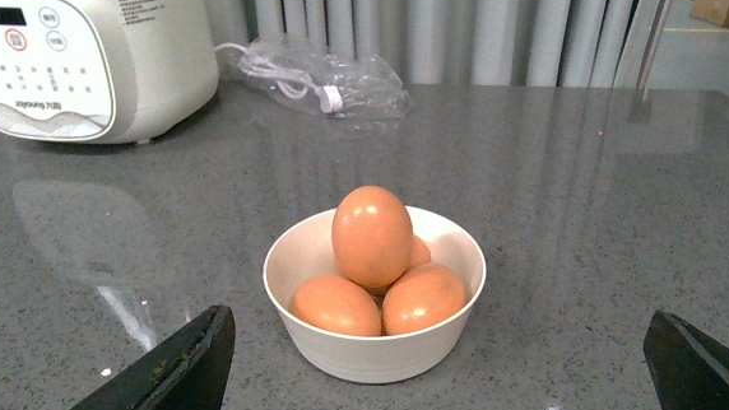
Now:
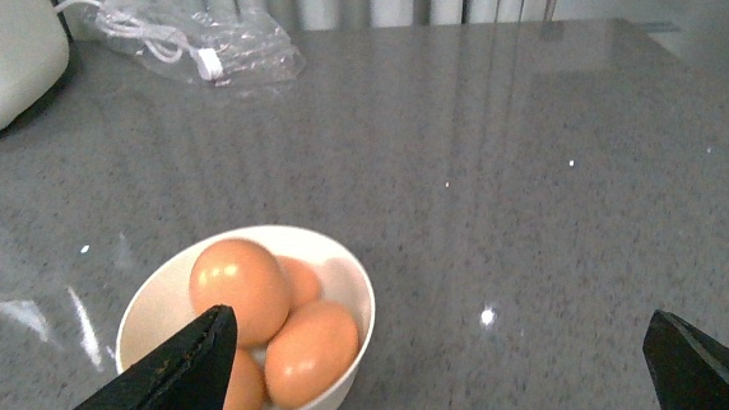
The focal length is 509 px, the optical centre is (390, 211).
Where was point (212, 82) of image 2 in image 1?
[331, 114]
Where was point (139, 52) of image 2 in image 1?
[272, 88]
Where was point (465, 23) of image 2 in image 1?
[560, 86]
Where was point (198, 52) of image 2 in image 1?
[323, 88]
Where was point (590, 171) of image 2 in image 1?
[685, 206]
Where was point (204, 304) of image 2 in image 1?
[344, 239]
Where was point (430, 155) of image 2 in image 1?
[527, 183]
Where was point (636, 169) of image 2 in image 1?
out of view
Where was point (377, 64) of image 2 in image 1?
[478, 112]
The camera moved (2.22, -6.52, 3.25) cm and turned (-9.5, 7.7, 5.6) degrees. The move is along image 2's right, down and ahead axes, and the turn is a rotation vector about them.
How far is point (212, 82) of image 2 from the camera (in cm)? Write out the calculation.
Same point in image 1: (331, 114)
Lens distortion: small
Corrected for the turn = (331, 114) rotated by (9.5, -7.7, -5.6) degrees = (241, 29)
Parallax in y = 29 - 82 = -53 px
Pixels from centre = 29 - 211 = -182 px
Depth = (focal length * move down - pixels from centre * move ahead) / parallax = (509 * (-6.52) - (-182) * 3.25) / (-53) = (-3318.68 - (-591.5)) / (-53) = -2727.18 / (-53) = 51.5 cm
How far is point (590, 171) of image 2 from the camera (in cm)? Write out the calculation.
Same point in image 1: (685, 206)
Lens distortion: small
Corrected for the turn = (685, 206) rotated by (9.5, -7.7, -5.6) degrees = (599, 99)
Parallax in y = 99 - 171 = -72 px
Pixels from centre = 99 - 211 = -112 px
Depth = (focal length * move down - pixels from centre * move ahead) / parallax = (509 * (-6.52) - (-112) * 3.25) / (-72) = (-3318.68 - (-364)) / (-72) = -2954.68 / (-72) = 41.0 cm
